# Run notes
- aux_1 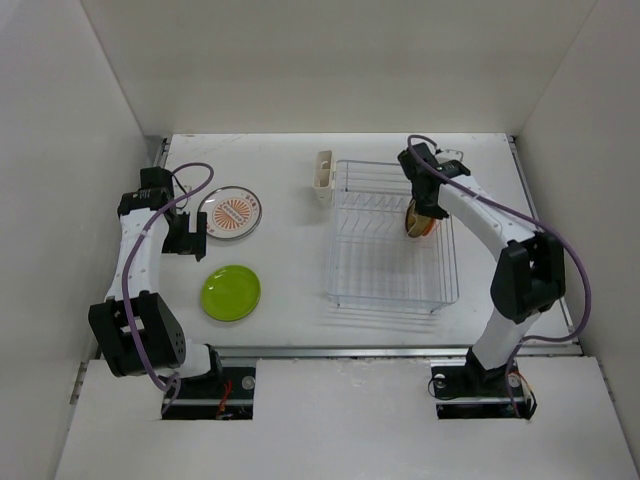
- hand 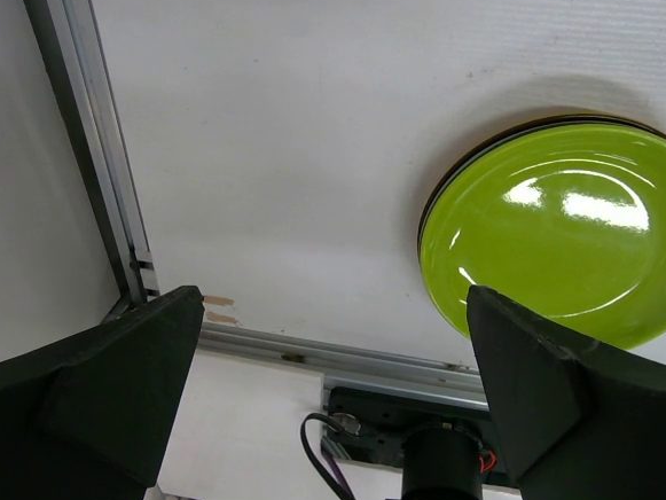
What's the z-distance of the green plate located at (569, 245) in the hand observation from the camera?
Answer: 25 centimeters
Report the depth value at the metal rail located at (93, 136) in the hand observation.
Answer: 33 centimeters
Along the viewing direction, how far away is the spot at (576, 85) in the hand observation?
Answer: 21 centimeters
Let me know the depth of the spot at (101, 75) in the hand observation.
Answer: 27 centimeters
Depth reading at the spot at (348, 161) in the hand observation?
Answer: 26 centimeters
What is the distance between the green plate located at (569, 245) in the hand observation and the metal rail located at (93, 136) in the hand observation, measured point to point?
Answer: 33 centimeters
